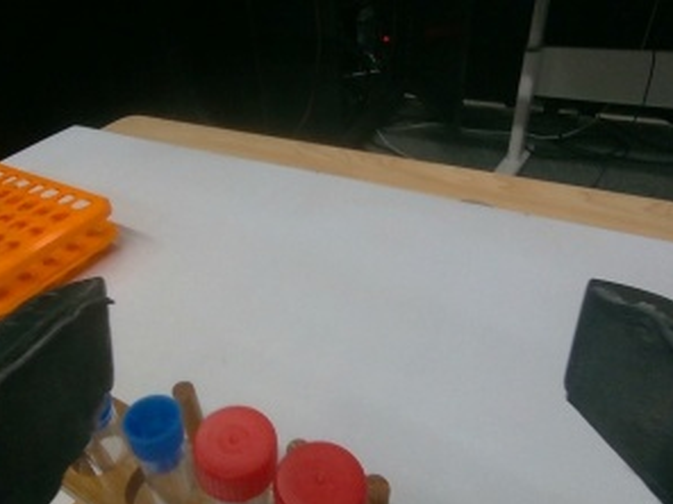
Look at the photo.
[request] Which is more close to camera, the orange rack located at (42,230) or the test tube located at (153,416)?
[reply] test tube
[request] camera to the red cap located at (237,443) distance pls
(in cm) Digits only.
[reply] 11.8
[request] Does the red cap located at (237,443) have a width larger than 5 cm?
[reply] no
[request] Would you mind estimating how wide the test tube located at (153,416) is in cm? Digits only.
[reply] 1.3
